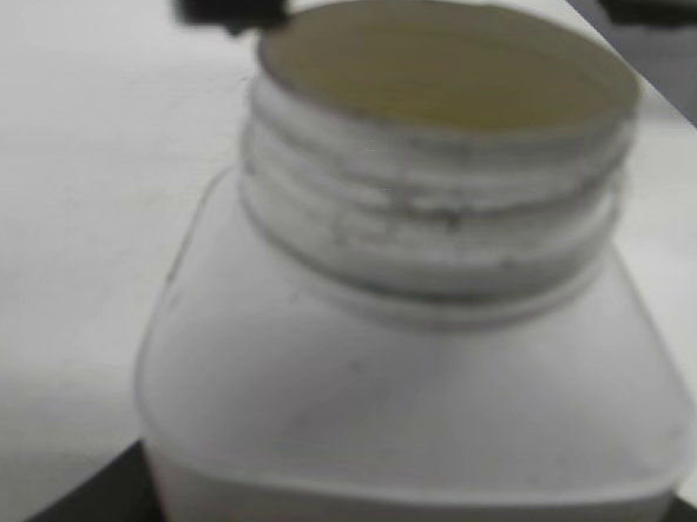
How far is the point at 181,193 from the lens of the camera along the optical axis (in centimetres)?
24.5

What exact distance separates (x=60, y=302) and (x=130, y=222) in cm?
4.6

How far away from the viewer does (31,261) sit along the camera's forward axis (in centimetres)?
20.7

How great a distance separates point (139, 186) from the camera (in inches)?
9.71

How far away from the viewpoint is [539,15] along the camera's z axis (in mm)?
431

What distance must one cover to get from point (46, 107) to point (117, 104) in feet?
0.110

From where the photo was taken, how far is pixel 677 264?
232 millimetres

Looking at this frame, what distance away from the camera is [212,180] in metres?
0.253

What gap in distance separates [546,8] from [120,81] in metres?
0.356

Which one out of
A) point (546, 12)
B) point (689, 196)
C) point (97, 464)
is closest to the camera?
point (97, 464)

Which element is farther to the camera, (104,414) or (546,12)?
(546,12)

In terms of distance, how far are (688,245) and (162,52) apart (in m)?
0.307

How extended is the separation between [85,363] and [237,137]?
14.3 centimetres

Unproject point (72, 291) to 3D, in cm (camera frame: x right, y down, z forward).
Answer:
(-9.3, 1.0, 19.7)

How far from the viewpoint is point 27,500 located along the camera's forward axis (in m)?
0.142

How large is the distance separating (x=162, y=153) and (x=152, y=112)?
43 millimetres

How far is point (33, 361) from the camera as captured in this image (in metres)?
0.174

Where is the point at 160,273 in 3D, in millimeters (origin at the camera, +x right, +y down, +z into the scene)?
(-66, 5, 206)

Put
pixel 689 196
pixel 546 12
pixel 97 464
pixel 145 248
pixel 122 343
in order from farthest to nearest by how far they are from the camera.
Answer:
pixel 546 12, pixel 689 196, pixel 145 248, pixel 122 343, pixel 97 464

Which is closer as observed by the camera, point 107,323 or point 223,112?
point 107,323

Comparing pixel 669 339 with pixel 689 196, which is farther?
pixel 689 196

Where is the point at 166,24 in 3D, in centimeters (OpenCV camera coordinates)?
(-12.4, -16.2, 39.6)

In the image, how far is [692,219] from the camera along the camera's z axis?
258 mm
